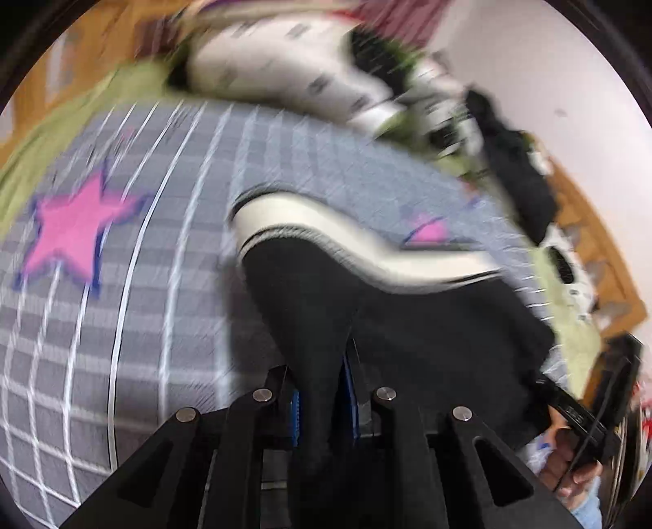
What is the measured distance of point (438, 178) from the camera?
46.6cm

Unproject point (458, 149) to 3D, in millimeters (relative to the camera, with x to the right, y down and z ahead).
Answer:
(415, -406, 607)

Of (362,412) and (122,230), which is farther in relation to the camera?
(122,230)

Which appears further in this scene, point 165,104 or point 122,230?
point 165,104

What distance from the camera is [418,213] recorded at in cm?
35.1

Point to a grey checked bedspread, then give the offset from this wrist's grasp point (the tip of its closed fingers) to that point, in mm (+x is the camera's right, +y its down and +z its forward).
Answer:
(163, 252), offset (-130, -59, 44)

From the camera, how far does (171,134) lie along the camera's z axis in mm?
256

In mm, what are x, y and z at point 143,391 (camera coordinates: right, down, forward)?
(-114, 69, 118)

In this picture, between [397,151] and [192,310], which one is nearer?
[192,310]

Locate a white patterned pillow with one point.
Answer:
[285, 69]

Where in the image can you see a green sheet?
(50, 156)

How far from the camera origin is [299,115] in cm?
37.0

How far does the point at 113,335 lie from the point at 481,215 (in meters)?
0.641

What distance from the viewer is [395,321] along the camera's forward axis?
6.57 inches

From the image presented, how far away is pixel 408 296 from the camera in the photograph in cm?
17.8

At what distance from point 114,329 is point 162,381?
54 millimetres

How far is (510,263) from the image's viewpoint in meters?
0.422

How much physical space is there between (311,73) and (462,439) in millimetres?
481

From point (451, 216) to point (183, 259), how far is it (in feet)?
1.366

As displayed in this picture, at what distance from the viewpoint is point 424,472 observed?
0.141 feet
